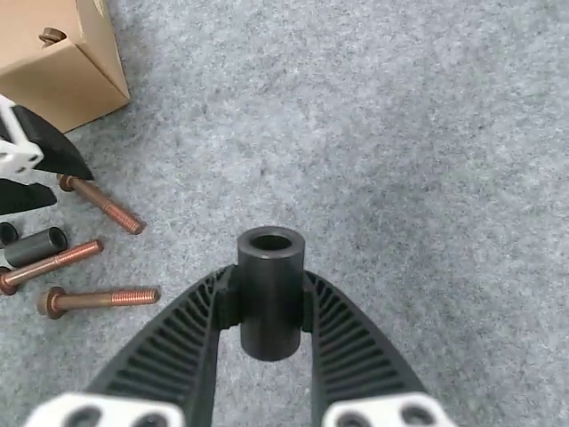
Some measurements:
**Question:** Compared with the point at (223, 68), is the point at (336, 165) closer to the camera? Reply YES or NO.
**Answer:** YES

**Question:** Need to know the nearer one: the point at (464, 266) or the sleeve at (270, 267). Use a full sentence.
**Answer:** Measured from the camera, the closer of the point at (464, 266) and the sleeve at (270, 267) is the sleeve at (270, 267).

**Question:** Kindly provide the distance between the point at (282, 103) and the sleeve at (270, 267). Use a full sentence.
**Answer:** In the real scene, the point at (282, 103) and the sleeve at (270, 267) are separated by 20.6 cm, point to point.

